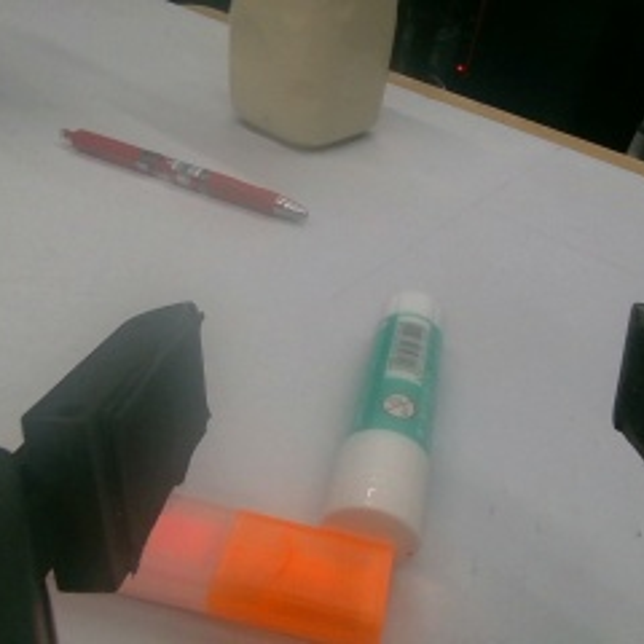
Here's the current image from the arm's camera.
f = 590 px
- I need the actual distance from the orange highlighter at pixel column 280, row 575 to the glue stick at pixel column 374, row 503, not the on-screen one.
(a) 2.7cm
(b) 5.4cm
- a
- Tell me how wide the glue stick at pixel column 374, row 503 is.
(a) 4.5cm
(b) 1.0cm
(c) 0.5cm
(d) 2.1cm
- d
